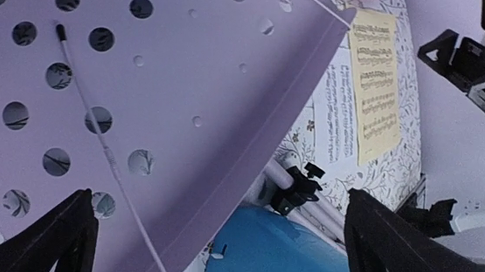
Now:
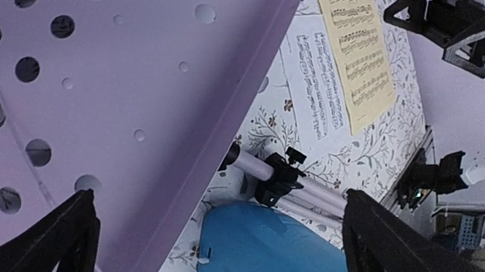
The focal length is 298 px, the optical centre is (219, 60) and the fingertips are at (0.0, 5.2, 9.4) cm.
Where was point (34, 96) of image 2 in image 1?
[104, 66]
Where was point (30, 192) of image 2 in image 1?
[83, 157]
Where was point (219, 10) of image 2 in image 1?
[277, 25]
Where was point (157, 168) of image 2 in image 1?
[207, 155]
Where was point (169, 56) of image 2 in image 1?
[232, 56]
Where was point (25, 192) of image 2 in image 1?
[77, 156]
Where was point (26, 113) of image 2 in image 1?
[93, 80]
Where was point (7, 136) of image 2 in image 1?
[69, 98]
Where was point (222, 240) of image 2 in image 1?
[237, 238]
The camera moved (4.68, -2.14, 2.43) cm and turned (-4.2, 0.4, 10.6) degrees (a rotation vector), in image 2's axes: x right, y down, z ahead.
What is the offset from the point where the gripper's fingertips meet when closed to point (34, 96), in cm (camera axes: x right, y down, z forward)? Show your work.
In image 1: (104, 66)
Lens distortion: too large to triangulate
Depth ≈ 18.5 cm
Right of the camera ≈ -13.3 cm
Down from the camera ≈ 2.6 cm
Offset = (right, down, depth) - fingertips = (-13.3, 2.6, 18.5) - (0.0, 5.2, 9.4) = (-13.3, -2.6, 9.1) cm
Would closing now pinch that exact spot? no
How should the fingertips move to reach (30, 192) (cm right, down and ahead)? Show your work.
In image 1: (83, 157)
Lens distortion: too large to triangulate
Depth ≈ 16.3 cm
Right of the camera ≈ -13.0 cm
Down from the camera ≈ 9.1 cm
Offset = (right, down, depth) - fingertips = (-13.0, 9.1, 16.3) - (0.0, 5.2, 9.4) = (-13.0, 3.9, 6.9) cm
Would closing now pinch that exact spot? no
